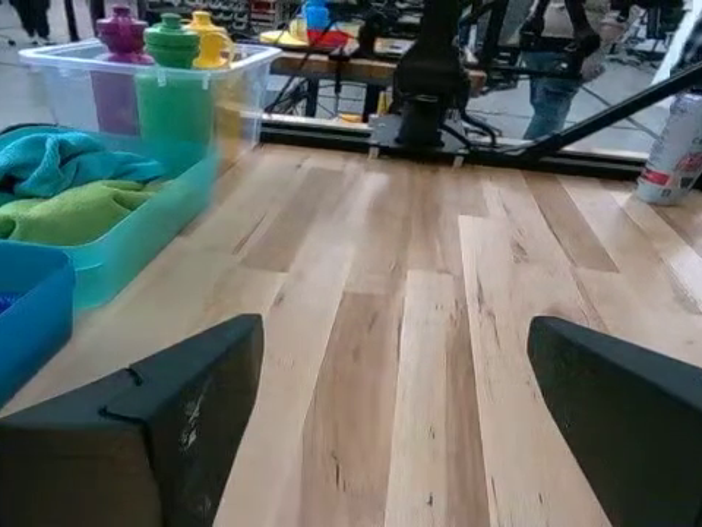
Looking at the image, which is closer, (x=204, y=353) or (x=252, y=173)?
(x=204, y=353)

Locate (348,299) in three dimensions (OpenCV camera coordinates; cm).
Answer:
(-0.2, 3.1, 41.7)

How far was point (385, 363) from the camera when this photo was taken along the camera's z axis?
0.354 metres

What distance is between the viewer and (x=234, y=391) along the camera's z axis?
0.087 metres

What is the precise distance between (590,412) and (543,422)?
26.0cm

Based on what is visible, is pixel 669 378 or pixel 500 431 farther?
pixel 500 431

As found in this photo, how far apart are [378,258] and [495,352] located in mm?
156

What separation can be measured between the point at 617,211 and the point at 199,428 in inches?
28.12

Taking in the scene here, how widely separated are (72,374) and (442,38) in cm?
57.9

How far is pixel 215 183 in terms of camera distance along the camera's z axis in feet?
1.958

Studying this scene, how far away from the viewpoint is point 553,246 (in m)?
0.547

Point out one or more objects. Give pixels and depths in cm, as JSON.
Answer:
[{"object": "teal cloth", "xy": [43, 152], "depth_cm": 45.1}, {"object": "lime-green cloth", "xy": [51, 207], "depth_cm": 40.1}, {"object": "green bin", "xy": [95, 220], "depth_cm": 41.3}]

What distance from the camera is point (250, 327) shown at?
9.4 cm

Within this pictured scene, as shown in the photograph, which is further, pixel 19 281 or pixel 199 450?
pixel 19 281

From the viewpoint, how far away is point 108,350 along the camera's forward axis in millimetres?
339

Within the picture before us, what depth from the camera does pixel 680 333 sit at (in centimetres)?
43.0

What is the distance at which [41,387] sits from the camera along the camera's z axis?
30.5 centimetres

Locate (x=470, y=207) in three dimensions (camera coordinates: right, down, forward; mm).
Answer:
(155, -73, 617)
